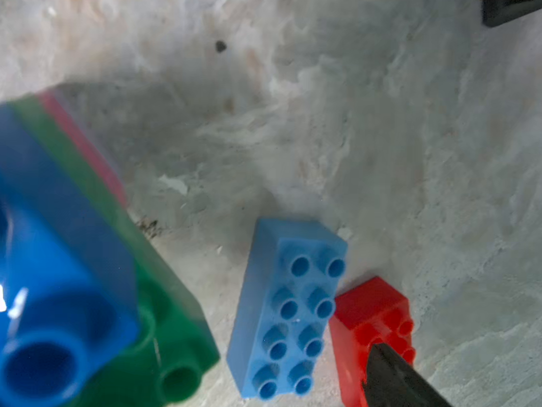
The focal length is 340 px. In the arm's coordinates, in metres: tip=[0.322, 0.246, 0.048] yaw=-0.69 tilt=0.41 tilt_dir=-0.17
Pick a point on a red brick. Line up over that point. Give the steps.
Red brick: at (371, 327)
Where the gripper would land: (189, 280)
Offset right in the image ≈ 0.075 m
Offset up in the image ≈ -0.026 m
Image right, in the arm's axes = (cos(yaw), sin(yaw)) = (cos(-0.69), sin(-0.69)) = (0.771, -0.637)
Image up, in the arm's axes = (-sin(yaw), cos(yaw)) = (0.637, 0.771)
Move = offset right × image right + offset up × image up = 0.075 × (0.771, -0.637) + (-0.026) × (0.637, 0.771) = (0.041, -0.068) m
Goal = tip + move = (0.322, 0.246) + (0.041, -0.068) = (0.363, 0.178) m
Length of the move = √(0.041² + (-0.068)²) = 0.079 m
Lined up before the move (within 0.02 m)? 0.079 ≥ 0.02, so no
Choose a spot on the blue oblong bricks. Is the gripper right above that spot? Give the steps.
Blue oblong bricks: at (290, 311)
Where the gripper would land: (189, 280)
Offset right in the image ≈ 0.033 m
Offset up in the image ≈ -0.007 m
Image right, in the arm's axes = (cos(yaw), sin(yaw)) = (cos(-0.69), sin(-0.69)) = (0.771, -0.637)
Image up, in the arm's axes = (-sin(yaw), cos(yaw)) = (0.637, 0.771)
Move = offset right × image right + offset up × image up = 0.033 × (0.771, -0.637) + (-0.007) × (0.637, 0.771) = (0.021, -0.026) m
Goal = tip + move = (0.322, 0.246) + (0.021, -0.026) = (0.343, 0.220) m
Length of the move = √(0.021² + (-0.026)²) = 0.033 m
Lined up (within 0.02 m)? 0.033 ≥ 0.02, so no
